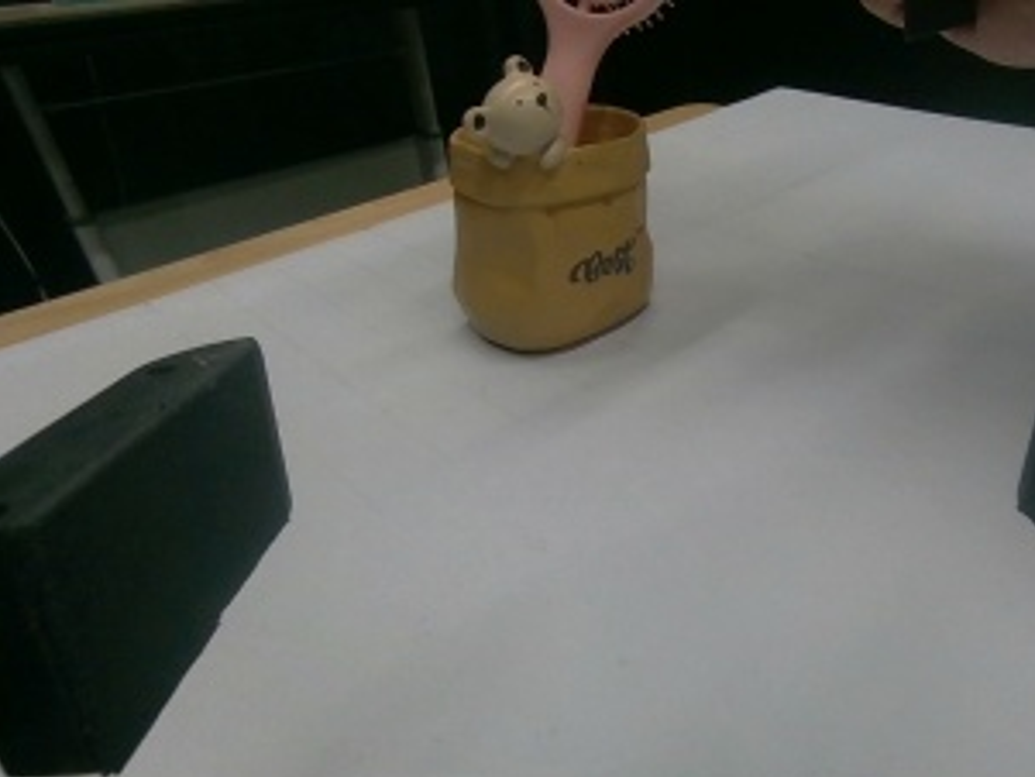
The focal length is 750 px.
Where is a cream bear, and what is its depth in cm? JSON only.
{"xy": [517, 118], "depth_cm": 24.3}
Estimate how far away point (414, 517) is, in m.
0.224
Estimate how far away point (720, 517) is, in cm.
21.8
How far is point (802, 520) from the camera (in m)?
0.216
